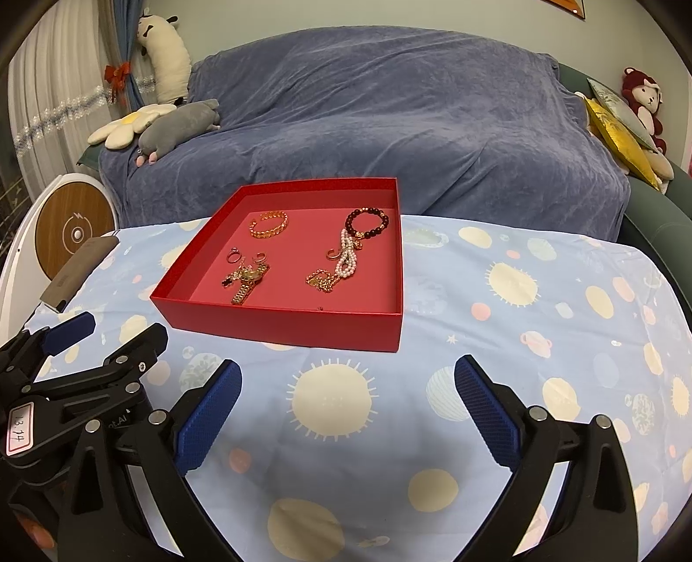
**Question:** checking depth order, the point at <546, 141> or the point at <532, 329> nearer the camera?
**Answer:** That would be the point at <532, 329>.

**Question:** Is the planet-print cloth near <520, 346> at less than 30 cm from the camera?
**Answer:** yes

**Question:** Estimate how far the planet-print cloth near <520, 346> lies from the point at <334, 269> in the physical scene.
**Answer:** Best guess: 20.8 cm.

